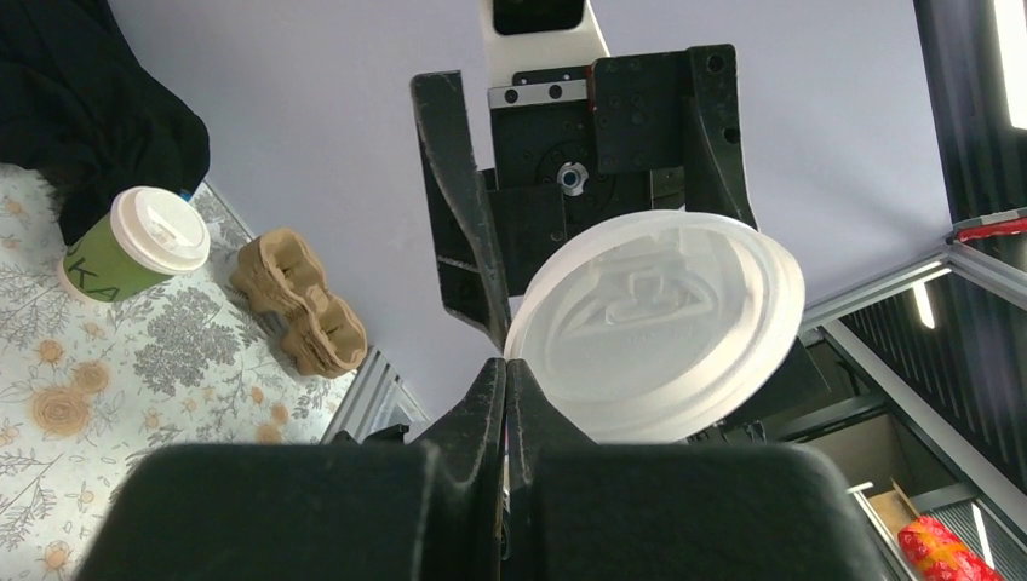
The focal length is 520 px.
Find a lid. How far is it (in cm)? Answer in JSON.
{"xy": [654, 329], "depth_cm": 17.0}
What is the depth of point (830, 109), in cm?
73.0
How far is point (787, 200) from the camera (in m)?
0.79
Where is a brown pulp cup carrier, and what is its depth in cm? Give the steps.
Location: (280, 279)
Edge pixels: (252, 241), (351, 370)
Size in pixels = √((351 - 252)² + (370 - 241)²) = 163 px
Physical size ≈ 21.1 cm
Depth = focal length × physical size / size in pixels = 520 × 21.1 / 163 = 67.3 cm
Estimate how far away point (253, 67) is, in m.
0.74
